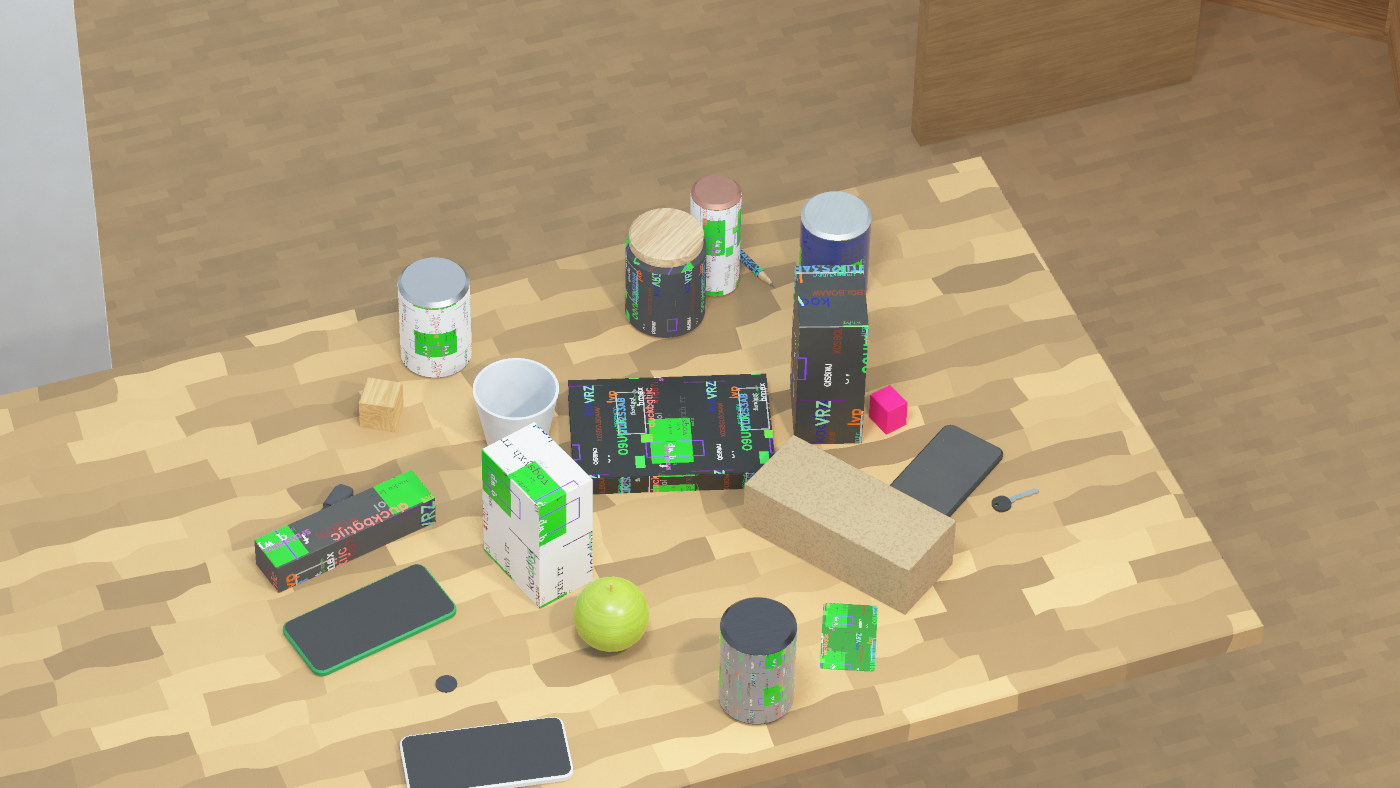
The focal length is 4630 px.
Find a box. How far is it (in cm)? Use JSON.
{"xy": [849, 524], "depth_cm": 457.8}
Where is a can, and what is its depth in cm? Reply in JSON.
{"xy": [757, 660], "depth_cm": 440.9}
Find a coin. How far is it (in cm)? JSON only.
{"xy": [446, 683], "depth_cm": 450.9}
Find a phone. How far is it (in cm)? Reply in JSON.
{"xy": [948, 469], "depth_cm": 471.2}
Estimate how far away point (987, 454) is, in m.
4.727
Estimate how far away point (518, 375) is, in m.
4.727
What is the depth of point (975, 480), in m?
4.701
